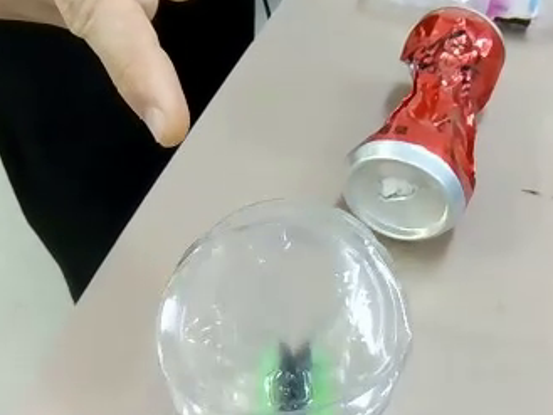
- the spot at x=515, y=44 depth: 37.2 cm.
- the spot at x=491, y=252 distance to camera: 25.5 cm.
- the spot at x=422, y=26 observed depth: 30.2 cm.
- sensor-to-spot at x=528, y=345 distance: 22.4 cm.
- the spot at x=182, y=303 depth value: 12.1 cm.
- the spot at x=404, y=116 depth value: 23.8 cm.
- the spot at x=491, y=321 distance from lens: 23.2 cm.
